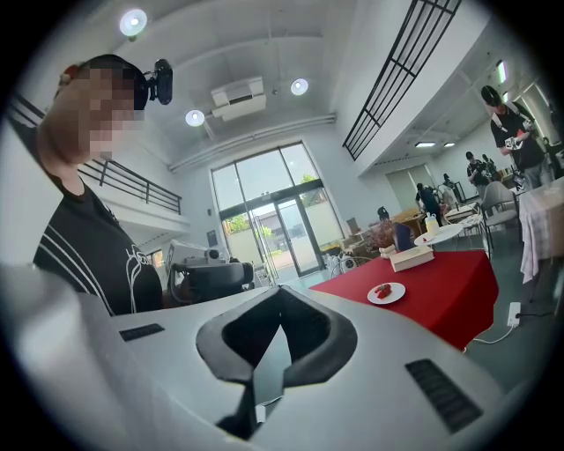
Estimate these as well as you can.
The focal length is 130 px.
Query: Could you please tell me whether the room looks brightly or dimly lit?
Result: The room looks brightly lit, with daylight coming through the tall windows and several ceiling lights on.
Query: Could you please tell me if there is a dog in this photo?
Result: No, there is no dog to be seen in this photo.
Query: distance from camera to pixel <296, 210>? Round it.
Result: Roughly 382cm
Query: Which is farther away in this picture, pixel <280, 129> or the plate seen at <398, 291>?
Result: Pixel <280, 129>
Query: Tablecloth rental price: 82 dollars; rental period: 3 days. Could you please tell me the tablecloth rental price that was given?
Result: 82 dollars
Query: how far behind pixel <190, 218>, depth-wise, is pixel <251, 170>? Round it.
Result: Roughly 53cm
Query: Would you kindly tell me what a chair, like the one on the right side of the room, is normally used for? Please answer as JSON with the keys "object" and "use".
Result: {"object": "chair", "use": "sitting on"}
